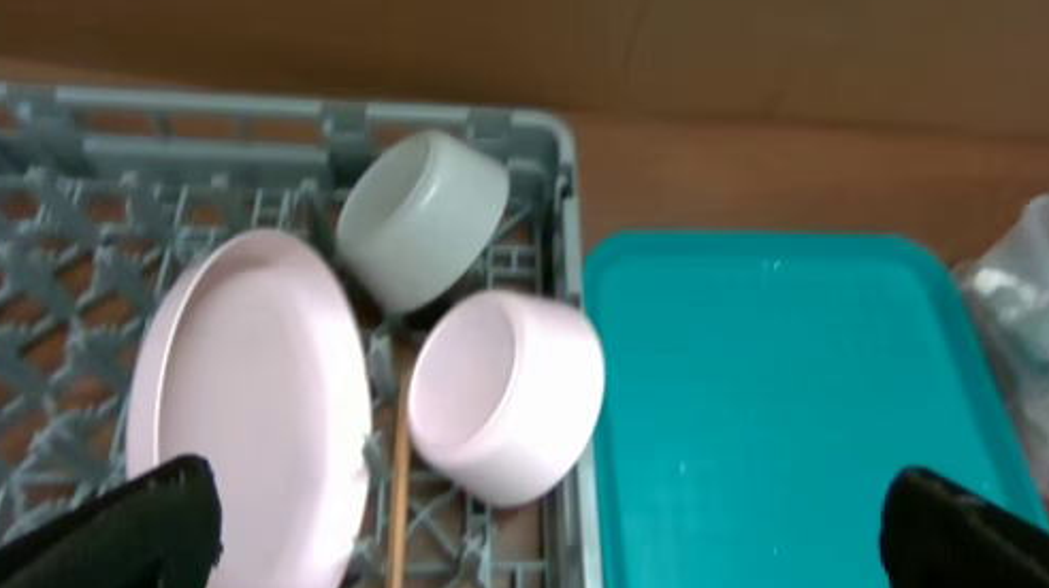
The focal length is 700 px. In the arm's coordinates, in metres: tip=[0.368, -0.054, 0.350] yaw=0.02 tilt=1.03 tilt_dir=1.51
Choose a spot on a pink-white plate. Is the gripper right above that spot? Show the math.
Pink-white plate: at (254, 420)
Spot straight below the gripper: below the picture
Error right in the picture ~ -0.108 m
Error up in the picture ~ 0.084 m
Picture right, in the arm's axes = (cos(yaw), sin(yaw)) = (cos(0.02), sin(0.02)) = (1.000, 0.020)
Picture up, in the arm's axes = (-sin(yaw), cos(yaw)) = (-0.020, 1.000)
Move = error right * picture right + error up * picture up = -0.108 * (1.000, 0.020) + 0.084 * (-0.020, 1.000) = (-0.110, 0.082) m
Target = tip + move = (0.368, -0.054) + (-0.110, 0.082) = (0.258, 0.028) m
Length of the move = sqrt((-0.110)**2 + 0.082**2) = 0.137 m
Lined up (within 0.02 m)? 0.137 >= 0.02, so no
